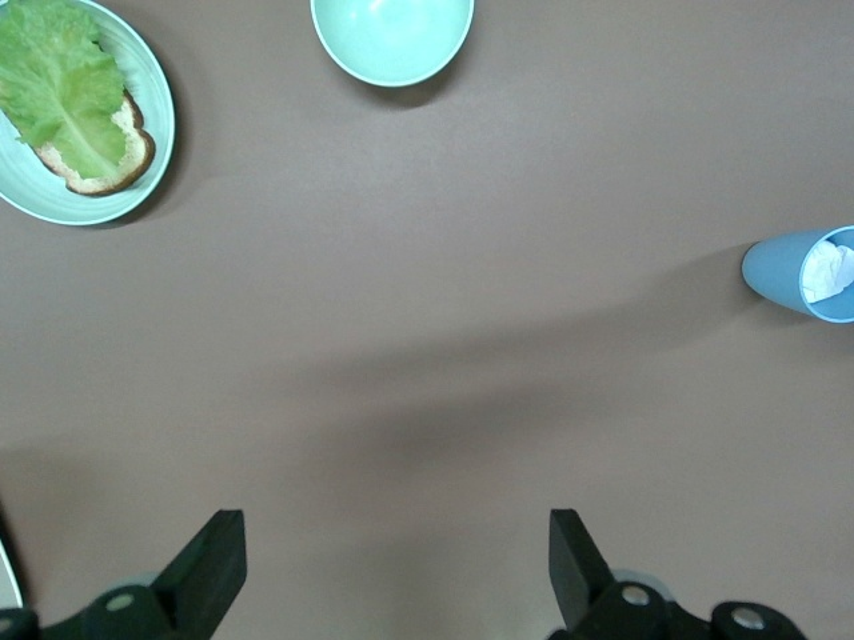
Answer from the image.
Please tell me if, in the camera image, the end effector must shift up or down to be aimed at the cup at pixel [771, 266].
(A) down
(B) up
Answer:
(B) up
what's the forward distance to the cup at pixel [771, 266] from the fingertips along the gripper's axis
(A) 16.0 cm
(B) 30.3 cm
(C) 108.8 cm
(D) 57.4 cm
Answer:
(B) 30.3 cm
Horizontal alignment with the cup at pixel [771, 266] requires moving which way, left or right?
(A) left
(B) right
Answer:
(B) right
